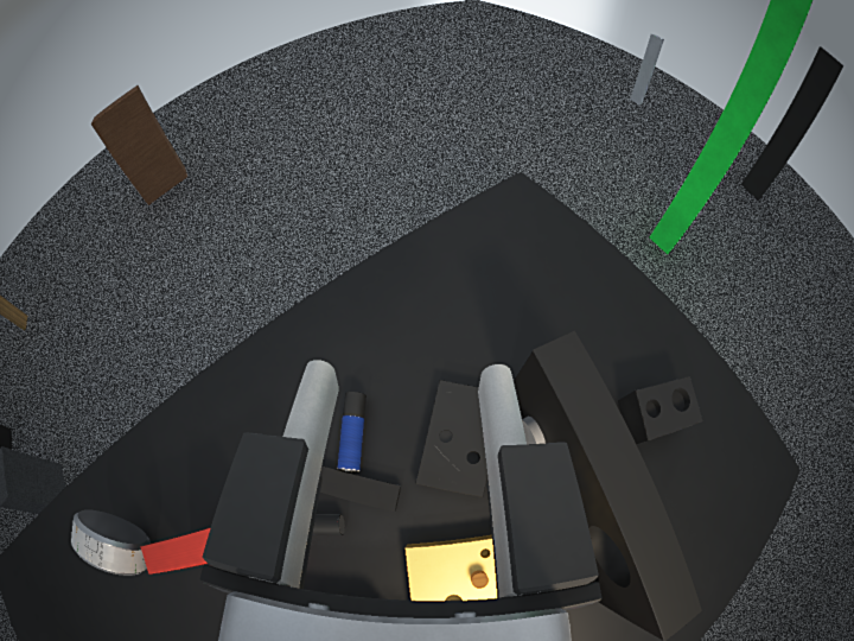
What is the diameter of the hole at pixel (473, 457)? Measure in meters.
0.011
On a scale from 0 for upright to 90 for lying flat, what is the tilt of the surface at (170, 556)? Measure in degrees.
90
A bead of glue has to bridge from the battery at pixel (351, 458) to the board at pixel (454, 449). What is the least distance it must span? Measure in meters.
0.047
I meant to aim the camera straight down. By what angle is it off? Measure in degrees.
27
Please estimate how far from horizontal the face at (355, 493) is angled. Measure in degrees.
0
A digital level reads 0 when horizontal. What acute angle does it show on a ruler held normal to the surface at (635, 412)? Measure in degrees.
1
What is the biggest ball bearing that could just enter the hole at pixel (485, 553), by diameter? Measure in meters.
0.008
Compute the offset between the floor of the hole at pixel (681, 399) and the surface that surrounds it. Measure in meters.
0.009
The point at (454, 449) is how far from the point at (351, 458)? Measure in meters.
0.082
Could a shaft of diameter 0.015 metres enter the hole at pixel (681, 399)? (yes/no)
Yes
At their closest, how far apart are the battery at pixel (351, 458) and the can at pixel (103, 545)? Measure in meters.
0.219
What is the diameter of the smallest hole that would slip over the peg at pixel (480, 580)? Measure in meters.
0.013
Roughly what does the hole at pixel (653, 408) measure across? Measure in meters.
0.016
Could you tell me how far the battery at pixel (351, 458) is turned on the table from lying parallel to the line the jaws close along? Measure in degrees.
88
